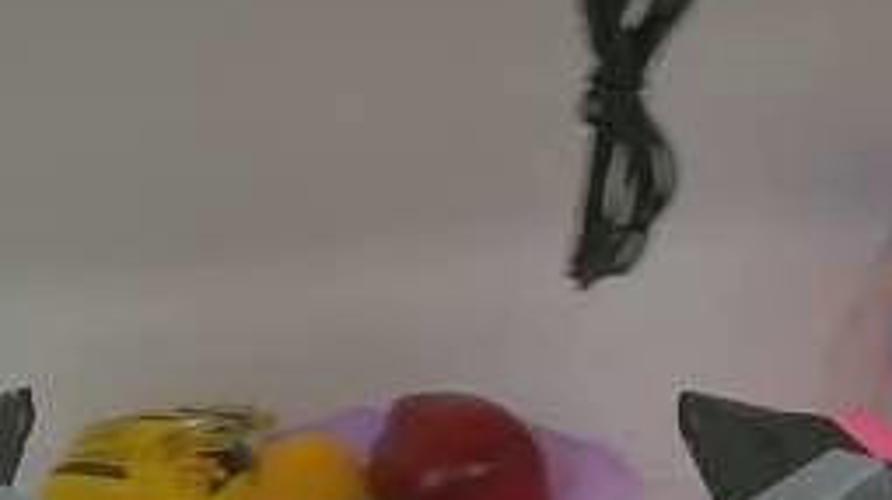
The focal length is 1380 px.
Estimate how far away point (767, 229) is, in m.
0.696
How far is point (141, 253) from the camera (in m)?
0.660
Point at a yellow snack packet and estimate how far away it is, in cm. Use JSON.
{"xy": [155, 463], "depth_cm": 57.0}
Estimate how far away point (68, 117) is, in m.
0.652
